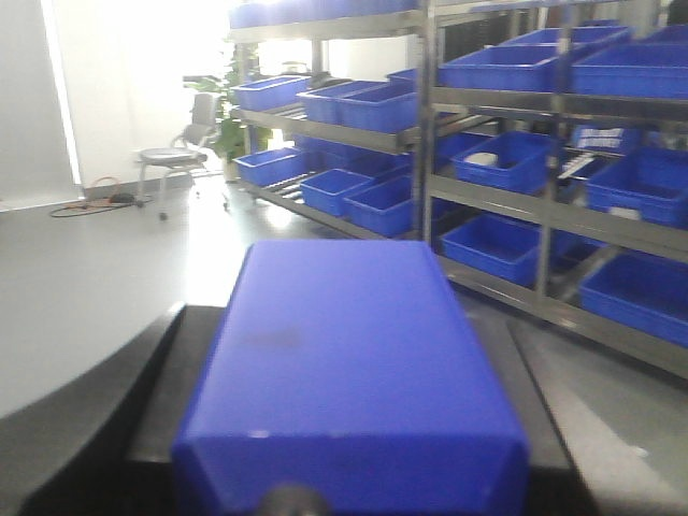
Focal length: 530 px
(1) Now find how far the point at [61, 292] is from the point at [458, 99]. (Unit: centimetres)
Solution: around 207.8 centimetres
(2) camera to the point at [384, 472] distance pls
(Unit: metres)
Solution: around 0.068 metres
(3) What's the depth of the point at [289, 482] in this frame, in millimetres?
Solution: around 68 millimetres
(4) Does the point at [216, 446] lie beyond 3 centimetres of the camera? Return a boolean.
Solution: true
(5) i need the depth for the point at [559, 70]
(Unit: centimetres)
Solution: around 191.4 centimetres
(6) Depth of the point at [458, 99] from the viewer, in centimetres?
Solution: around 227.9 centimetres
